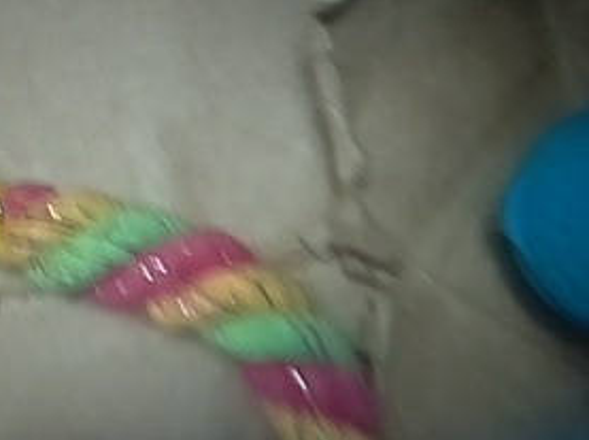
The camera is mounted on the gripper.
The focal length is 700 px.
Q1. How far off is the surface at x=498, y=185 from whoever took this picture, in cm? Answer in JSON.
A1. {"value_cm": 13.2}

Q2. What's the camera depth reading for the surface at x=101, y=409, in cm? Answer in JSON.
A2. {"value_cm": 11.6}

Q3. please estimate depth for the surface at x=458, y=107
[cm] Answer in JSON.
A3. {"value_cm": 13.1}

Q4. Estimate the distance that separates the surface at x=398, y=39 and the surface at x=458, y=107. [cm] Answer in JSON.
A4. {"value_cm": 1.6}

Q5. The surface at x=445, y=407 closer than 9 cm to the lens? Answer in JSON.
A5. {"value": false}

